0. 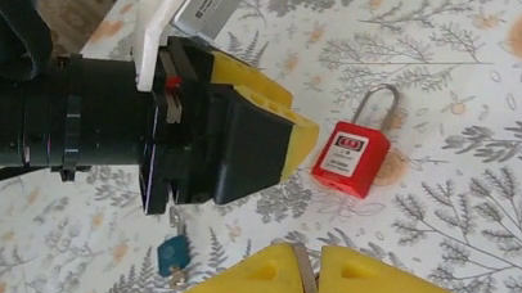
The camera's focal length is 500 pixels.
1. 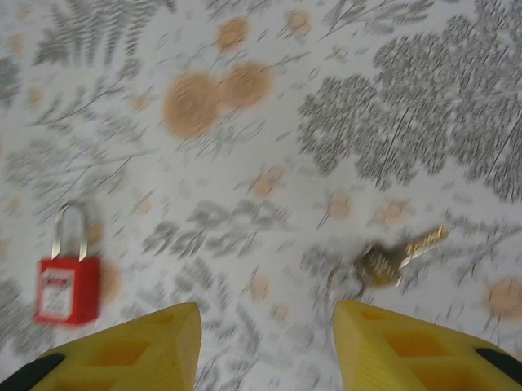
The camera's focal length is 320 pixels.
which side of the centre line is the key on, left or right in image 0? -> Left.
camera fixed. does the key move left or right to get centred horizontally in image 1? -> Left.
